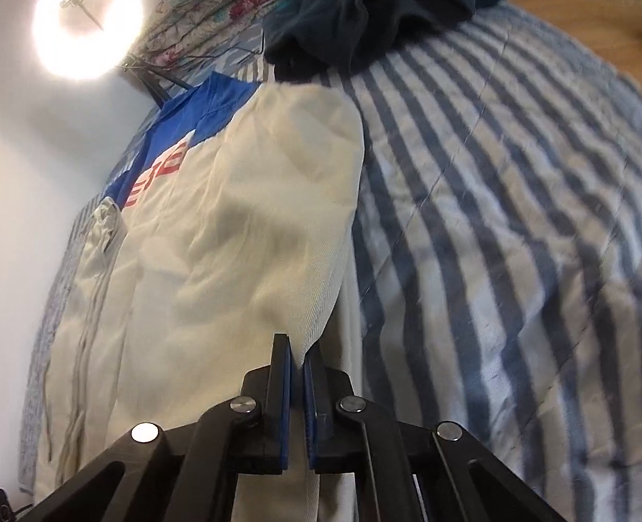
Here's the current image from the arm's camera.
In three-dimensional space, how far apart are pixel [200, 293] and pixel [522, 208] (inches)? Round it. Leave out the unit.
8
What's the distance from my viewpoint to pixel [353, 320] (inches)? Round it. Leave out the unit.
6
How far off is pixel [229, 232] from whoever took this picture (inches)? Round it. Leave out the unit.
8
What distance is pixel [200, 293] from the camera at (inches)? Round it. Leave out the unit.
8
